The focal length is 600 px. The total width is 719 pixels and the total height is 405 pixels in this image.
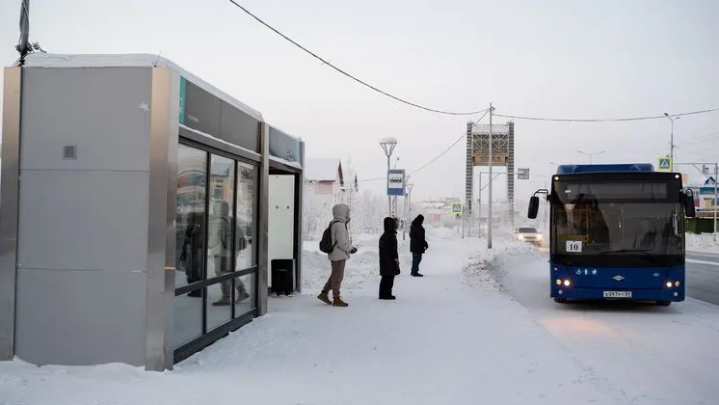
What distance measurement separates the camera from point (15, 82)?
20.7ft

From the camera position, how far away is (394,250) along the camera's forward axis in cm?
1253

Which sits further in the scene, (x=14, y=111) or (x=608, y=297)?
(x=608, y=297)

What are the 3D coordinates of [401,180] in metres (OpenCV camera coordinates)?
(1.71, -0.89, 24.67)

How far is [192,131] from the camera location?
6766 mm

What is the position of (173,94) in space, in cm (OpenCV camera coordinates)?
(-193, -112, 621)

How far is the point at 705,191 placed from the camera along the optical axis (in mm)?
55280

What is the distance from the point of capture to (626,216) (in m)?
11.7

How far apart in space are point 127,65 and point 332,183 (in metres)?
71.9

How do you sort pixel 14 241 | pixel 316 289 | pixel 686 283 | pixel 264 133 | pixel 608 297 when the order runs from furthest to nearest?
pixel 686 283, pixel 316 289, pixel 608 297, pixel 264 133, pixel 14 241

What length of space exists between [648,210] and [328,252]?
622 centimetres

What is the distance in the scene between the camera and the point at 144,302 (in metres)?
6.12

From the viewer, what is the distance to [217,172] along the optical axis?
7.88 m

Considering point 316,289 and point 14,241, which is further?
point 316,289

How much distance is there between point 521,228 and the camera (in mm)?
48446

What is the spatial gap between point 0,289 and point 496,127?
187ft

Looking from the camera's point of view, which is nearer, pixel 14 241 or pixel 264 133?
pixel 14 241

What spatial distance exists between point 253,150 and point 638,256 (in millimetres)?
7484

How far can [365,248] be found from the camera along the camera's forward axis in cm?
3204

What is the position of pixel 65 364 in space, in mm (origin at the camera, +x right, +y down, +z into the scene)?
(-3043, 1678, 6196)

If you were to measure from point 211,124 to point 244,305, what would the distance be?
321cm

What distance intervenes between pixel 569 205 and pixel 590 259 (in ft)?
3.72

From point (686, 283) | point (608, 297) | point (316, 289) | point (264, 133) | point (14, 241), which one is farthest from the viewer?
point (686, 283)
